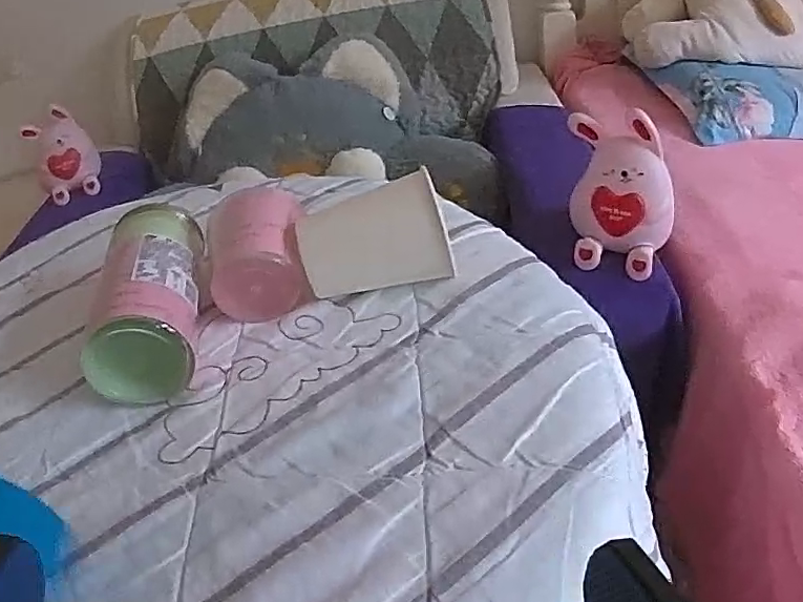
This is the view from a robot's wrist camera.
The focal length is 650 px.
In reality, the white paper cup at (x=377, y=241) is 5.9cm wide.
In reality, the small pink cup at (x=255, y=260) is 5.5cm wide.
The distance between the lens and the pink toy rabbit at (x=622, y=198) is 58.5cm.
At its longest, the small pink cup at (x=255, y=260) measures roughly 9.0cm.
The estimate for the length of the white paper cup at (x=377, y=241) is 8.8cm.
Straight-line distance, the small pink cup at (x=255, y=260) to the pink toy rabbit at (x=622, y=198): 41.2cm.
